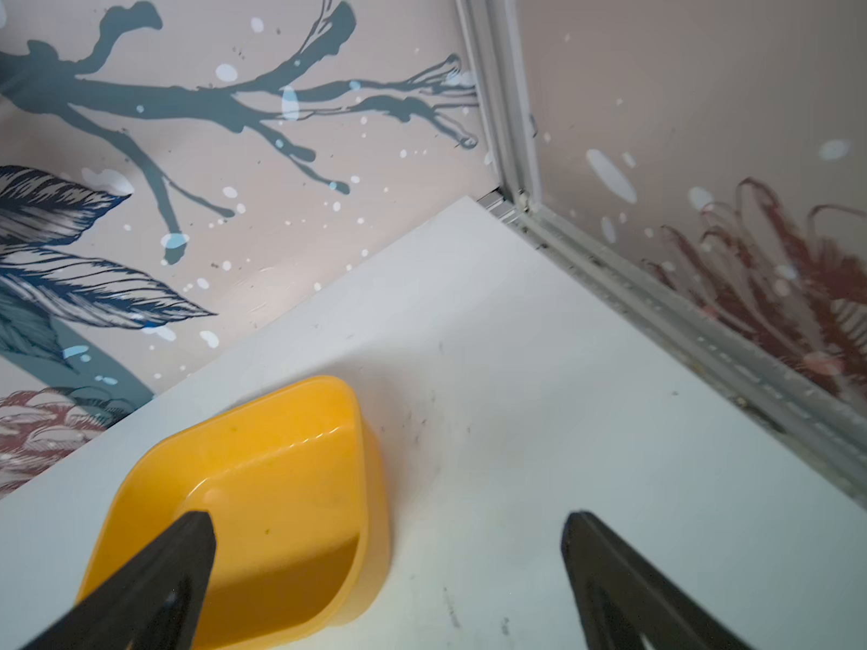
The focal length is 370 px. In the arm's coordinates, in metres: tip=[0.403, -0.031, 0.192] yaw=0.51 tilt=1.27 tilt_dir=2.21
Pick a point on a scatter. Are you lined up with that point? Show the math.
Scatter: at (607, 172)
Going straight down, the gripper lands at: (501, 631)
Offset right in the image ≈ 0.180 m
Offset up in the image ≈ 0.327 m
Image right, in the arm's axes = (cos(yaw), sin(yaw)) = (cos(0.51), sin(0.51)) = (0.873, 0.488)
Image up, in the arm's axes = (-sin(yaw), cos(yaw)) = (-0.488, 0.873)
Move = offset right × image right + offset up × image up = 0.180 × (0.873, 0.488) + 0.327 × (-0.488, 0.873) = (-0.002, 0.373) m
New position = tip + move = (0.403, -0.031) + (-0.002, 0.373) = (0.401, 0.342) m
Distance to move = √((-0.002)² + 0.373²) = 0.373 m
Lined up (within 0.02 m)? 0.373 ≥ 0.02, so no
